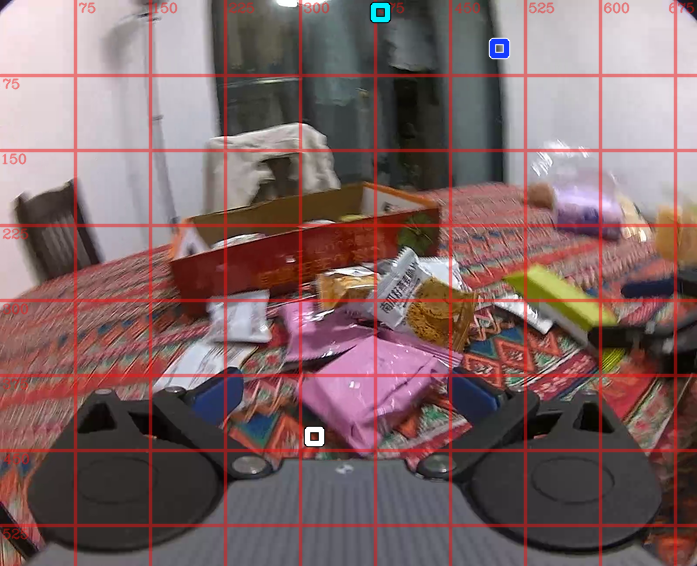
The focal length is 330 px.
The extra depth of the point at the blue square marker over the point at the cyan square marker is 13.5 in.
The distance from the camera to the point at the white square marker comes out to 7.2 in.
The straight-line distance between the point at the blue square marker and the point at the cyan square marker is 44.4 in.
